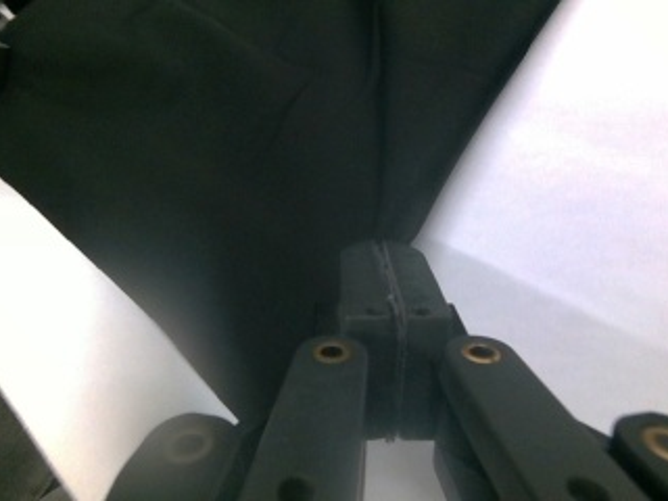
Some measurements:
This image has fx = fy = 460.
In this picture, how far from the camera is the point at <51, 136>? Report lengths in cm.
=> 18.8 cm
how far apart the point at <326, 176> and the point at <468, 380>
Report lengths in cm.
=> 10.2 cm
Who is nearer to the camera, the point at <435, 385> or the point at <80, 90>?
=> The point at <435, 385>
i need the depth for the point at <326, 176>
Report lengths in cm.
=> 15.3 cm
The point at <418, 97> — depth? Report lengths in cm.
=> 15.7 cm
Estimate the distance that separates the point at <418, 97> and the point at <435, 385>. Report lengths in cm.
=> 11.0 cm
